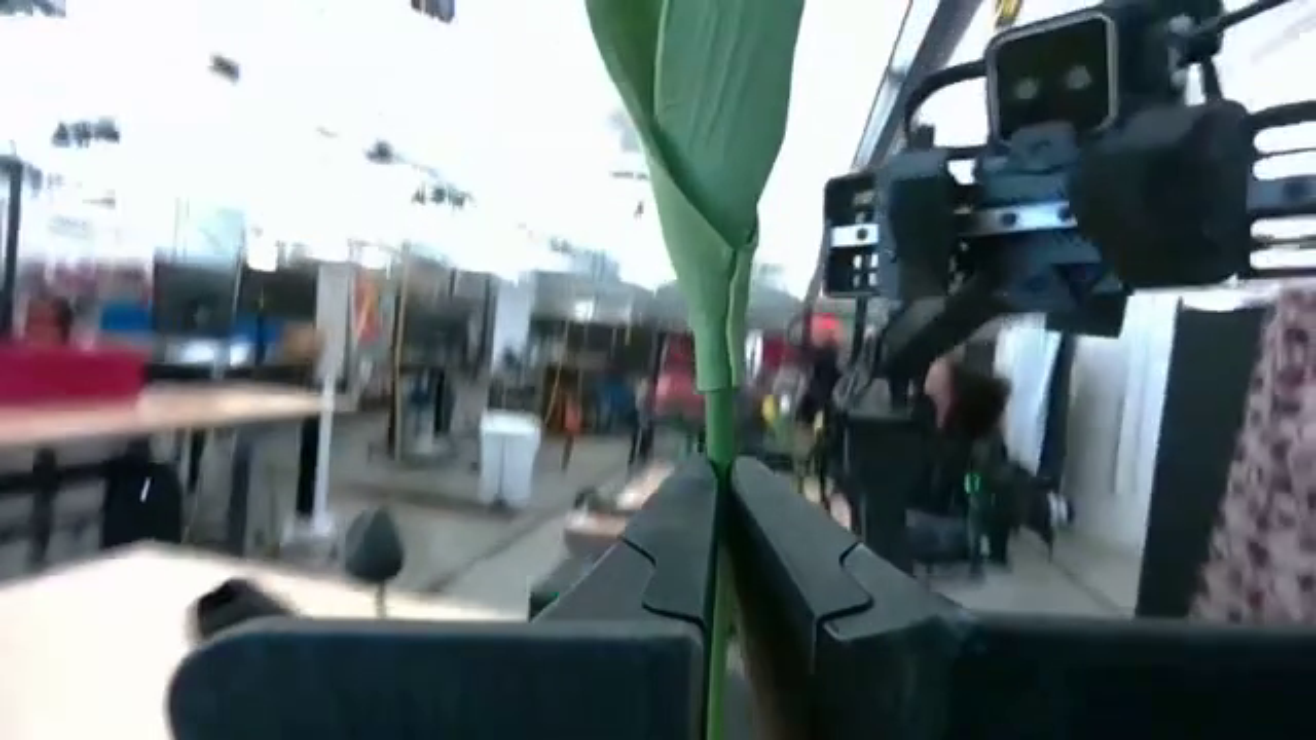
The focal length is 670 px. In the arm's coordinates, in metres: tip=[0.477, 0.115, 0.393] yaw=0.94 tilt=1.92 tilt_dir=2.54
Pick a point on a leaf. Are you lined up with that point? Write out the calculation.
Leaf: at (700, 124)
Where the gripper would land if lowered vertically: below the image
Error right in the image ~ -0.009 m
Error up in the image ~ -0.018 m (measured in the arm's xy plane; from this camera angle, the point appears above the landing spot)
Image right, in the arm's axes = (cos(yaw), sin(yaw)) = (cos(0.94), sin(0.94)) = (0.590, 0.808)
Image up, in the arm's axes = (-sin(yaw), cos(yaw)) = (-0.808, 0.590)
Move = error right * image right + error up * image up = -0.009 * (0.590, 0.808) + (-0.018) * (-0.808, 0.590) = (0.009, -0.018) m
Goal = tip + move = (0.477, 0.115) + (0.009, -0.018) = (0.486, 0.097) m
Length of the move = sqrt(0.009**2 + (-0.018)**2) = 0.02012 m
Lined up (within 0.02 m)? 0.02012 >= 0.02, so no
